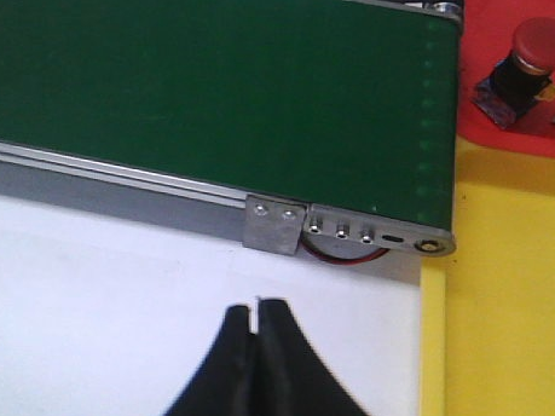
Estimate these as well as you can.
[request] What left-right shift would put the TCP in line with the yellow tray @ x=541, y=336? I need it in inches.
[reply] About 6.7 inches right.
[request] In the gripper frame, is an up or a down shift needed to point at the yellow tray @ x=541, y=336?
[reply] For pointing at the yellow tray @ x=541, y=336, the required vertical shift in the gripper's frame is down.
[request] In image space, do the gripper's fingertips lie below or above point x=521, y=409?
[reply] In the frame, the gripper's fingertips are above point x=521, y=409.
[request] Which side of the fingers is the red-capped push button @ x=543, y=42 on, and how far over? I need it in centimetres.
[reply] For the red-capped push button @ x=543, y=42: 17.1 centimetres right.
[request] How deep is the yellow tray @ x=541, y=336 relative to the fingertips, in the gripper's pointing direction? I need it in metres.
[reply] 0.209 metres along the approach axis.
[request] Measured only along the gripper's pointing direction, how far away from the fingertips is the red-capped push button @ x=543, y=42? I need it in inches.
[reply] That'd be 10.8 inches.
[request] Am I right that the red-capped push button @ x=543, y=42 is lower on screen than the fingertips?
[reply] No.
